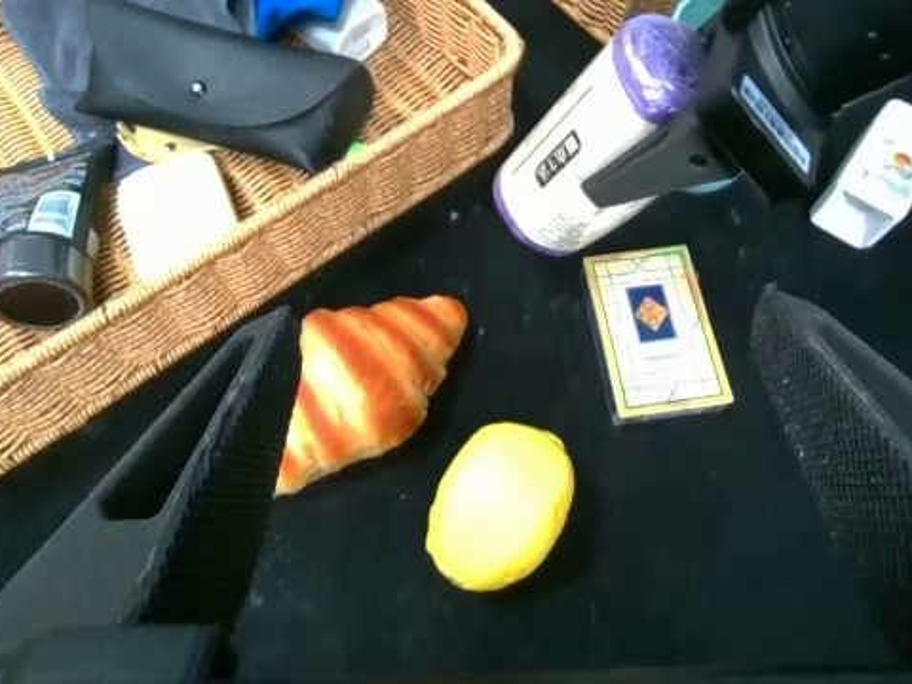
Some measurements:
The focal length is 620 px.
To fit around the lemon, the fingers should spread 5.9 centimetres.
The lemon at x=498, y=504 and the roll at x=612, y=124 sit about 16.8 centimetres from each other.
